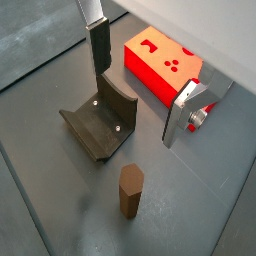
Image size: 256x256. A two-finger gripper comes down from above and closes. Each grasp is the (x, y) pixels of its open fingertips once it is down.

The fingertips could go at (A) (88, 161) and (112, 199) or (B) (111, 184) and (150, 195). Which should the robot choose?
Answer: B

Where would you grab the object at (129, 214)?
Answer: [[112, 186], [149, 193]]

